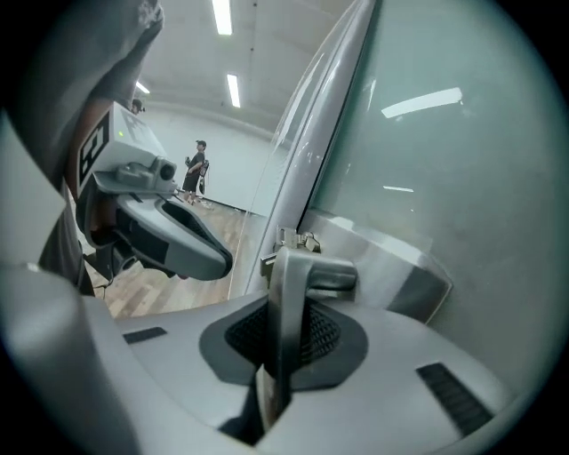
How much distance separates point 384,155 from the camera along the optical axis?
0.111 m

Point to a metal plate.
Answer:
(381, 259)

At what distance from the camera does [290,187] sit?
0.206 m

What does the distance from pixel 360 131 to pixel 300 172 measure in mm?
104

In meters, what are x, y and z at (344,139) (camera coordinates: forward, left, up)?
(0.175, -0.091, 0.130)

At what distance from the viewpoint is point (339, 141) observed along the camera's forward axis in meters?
0.184

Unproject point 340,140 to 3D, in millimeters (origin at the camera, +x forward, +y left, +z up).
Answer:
(181, -88, 132)

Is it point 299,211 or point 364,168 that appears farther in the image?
point 299,211

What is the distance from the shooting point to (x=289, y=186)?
0.207 m

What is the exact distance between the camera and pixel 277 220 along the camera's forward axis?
0.713 ft

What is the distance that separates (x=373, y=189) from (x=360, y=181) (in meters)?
0.023

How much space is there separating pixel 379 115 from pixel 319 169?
0.114 metres

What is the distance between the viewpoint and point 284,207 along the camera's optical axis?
0.212m

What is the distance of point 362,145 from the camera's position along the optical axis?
14.2cm

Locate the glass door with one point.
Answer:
(461,160)

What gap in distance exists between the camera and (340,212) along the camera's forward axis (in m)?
0.161

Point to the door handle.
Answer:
(291,292)

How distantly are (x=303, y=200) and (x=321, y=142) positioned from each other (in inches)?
3.72
